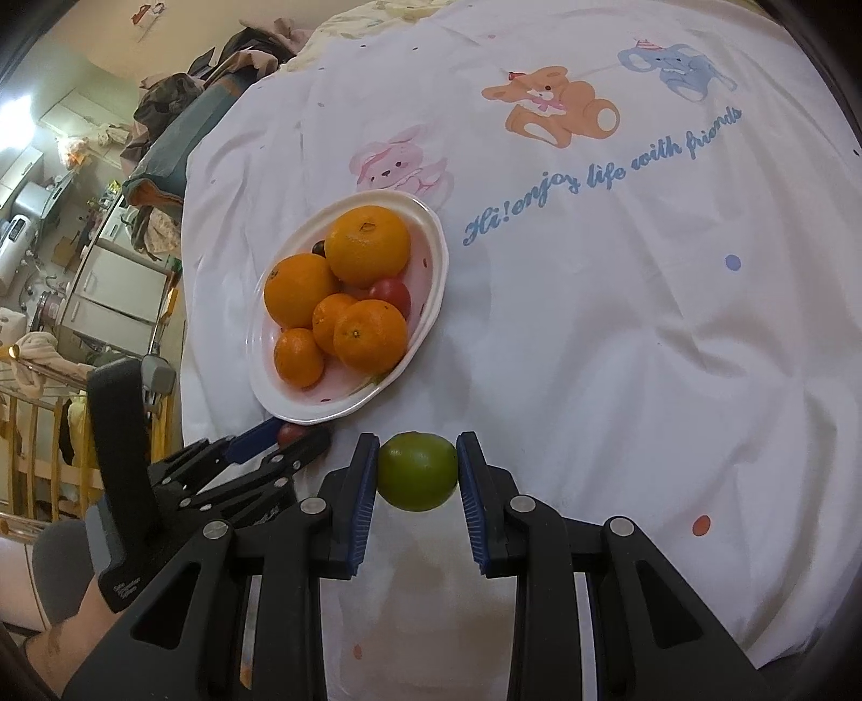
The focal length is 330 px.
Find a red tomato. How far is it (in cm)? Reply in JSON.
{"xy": [390, 290], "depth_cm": 21.3}
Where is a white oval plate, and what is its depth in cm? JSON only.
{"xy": [429, 244], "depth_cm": 21.9}
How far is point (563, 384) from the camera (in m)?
0.153
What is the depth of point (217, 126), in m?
0.448
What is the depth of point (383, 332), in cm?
18.1
